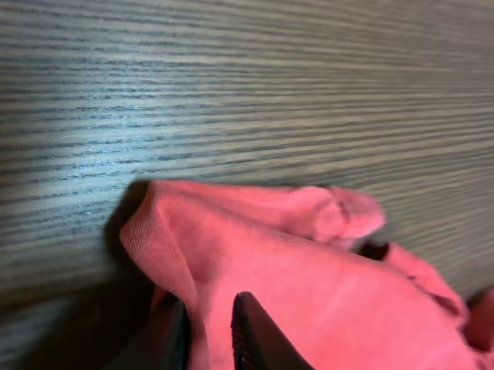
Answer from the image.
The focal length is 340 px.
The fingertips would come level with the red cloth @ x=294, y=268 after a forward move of 2.4 centimeters.
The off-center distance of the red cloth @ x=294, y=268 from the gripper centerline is 3.1 centimeters to the right.
